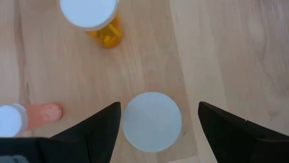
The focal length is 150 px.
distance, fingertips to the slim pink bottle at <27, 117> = 11cm
